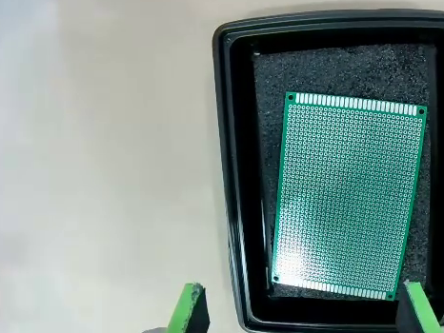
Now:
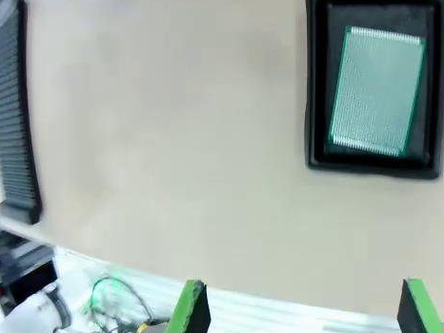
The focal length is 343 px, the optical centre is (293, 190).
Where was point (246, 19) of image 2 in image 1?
[127, 87]
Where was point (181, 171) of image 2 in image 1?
[80, 306]
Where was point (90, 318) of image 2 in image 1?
out of view
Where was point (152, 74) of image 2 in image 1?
[25, 174]
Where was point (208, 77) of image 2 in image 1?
[87, 181]
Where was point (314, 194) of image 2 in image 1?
out of view
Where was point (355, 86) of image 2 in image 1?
[309, 196]
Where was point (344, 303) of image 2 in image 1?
out of view
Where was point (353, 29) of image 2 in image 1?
[298, 94]
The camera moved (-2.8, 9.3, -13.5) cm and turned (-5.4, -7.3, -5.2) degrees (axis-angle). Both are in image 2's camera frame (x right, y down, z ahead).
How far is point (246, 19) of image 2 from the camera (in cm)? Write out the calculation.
In image 1: (127, 87)
Lens distortion: too large to triangulate
Depth by eye ≈ 35.6 cm
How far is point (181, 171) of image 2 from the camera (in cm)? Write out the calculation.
In image 1: (80, 306)
Lens distortion: too large to triangulate
Depth by eye ≈ 44.5 cm
